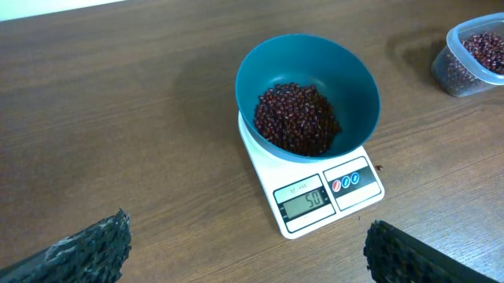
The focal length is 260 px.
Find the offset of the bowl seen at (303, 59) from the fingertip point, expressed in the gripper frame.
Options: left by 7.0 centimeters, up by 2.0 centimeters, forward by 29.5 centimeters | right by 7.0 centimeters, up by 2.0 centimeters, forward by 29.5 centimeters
right by 7.0 centimeters, up by 2.0 centimeters, forward by 29.5 centimeters
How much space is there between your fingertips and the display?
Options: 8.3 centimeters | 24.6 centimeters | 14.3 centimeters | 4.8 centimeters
24.6 centimeters
